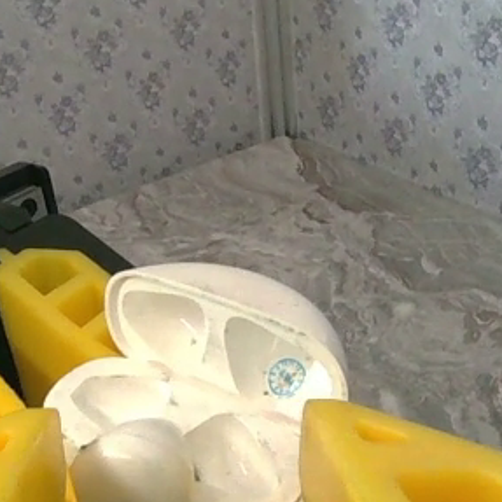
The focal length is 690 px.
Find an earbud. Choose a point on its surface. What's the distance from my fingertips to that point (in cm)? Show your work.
Where the fingertips would meet: at (183, 437), depth ≈ 9.4 cm
Earbud: at (132, 476), depth ≈ 8.5 cm
Ahead = object depth - fingertip depth = 8.5 - 9.4 = -0.9 cm
Right of the fingertips ≈ -0.7 cm
Down from the fingertips ≈ 0.2 cm
Total distance = √(ahead² + right² + down²) = √((-0.9)² + (-0.7)² + 0.2²) = 1.2 cm
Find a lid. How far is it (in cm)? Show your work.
Location: (230, 327)
Edge pixels: (108, 284), (343, 370)
Span in pixels = √((343 - 108)² + (370 - 284)²) = 250 px
Real span ≈ 4.3 cm
Depth = focal length · real span / span in pixels = 690 · 4.3 / 250 = 11.9 cm
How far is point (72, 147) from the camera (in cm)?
81.6
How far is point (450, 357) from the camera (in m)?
0.495
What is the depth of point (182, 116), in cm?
87.8
